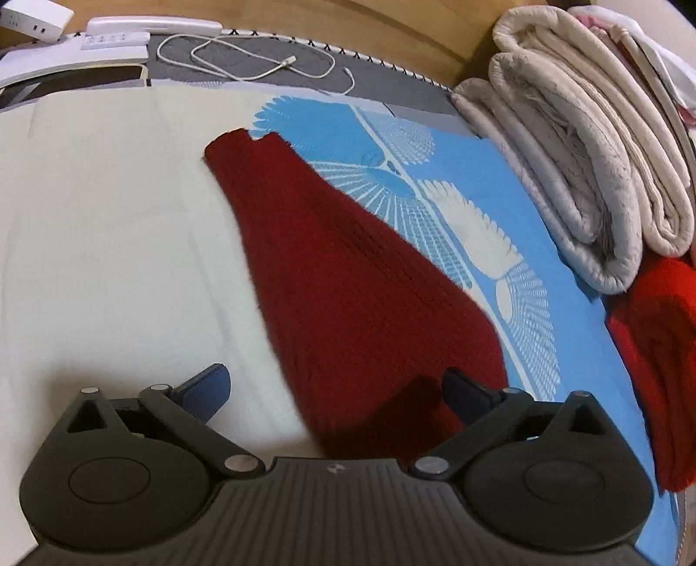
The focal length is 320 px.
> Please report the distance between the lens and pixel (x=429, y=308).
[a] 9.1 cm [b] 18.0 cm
b
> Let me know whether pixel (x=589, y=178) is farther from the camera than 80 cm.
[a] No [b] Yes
a
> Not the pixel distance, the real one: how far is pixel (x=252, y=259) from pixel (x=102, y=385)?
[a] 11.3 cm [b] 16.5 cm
a
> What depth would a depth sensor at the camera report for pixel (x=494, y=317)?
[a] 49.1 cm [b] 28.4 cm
b
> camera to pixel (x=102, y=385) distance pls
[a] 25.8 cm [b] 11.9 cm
b
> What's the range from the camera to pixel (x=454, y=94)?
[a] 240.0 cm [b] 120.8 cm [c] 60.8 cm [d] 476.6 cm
c
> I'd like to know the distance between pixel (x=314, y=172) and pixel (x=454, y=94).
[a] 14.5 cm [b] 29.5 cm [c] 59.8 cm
c
